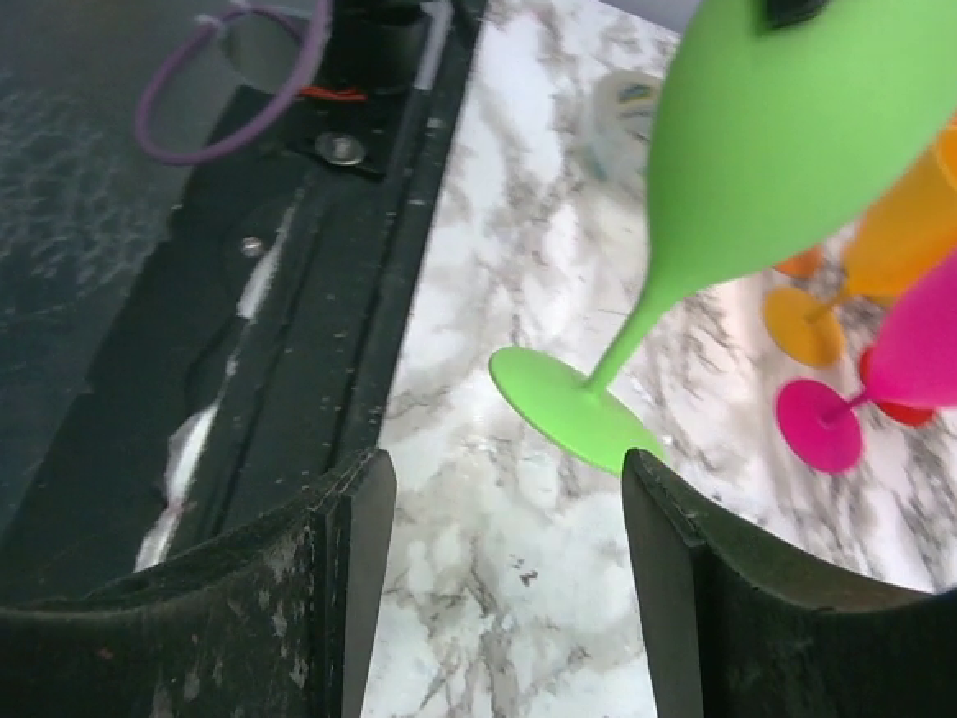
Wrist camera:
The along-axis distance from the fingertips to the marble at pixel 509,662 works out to 0.018 m.
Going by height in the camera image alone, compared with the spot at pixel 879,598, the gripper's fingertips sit higher.
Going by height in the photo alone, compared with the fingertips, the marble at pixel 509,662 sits lower.
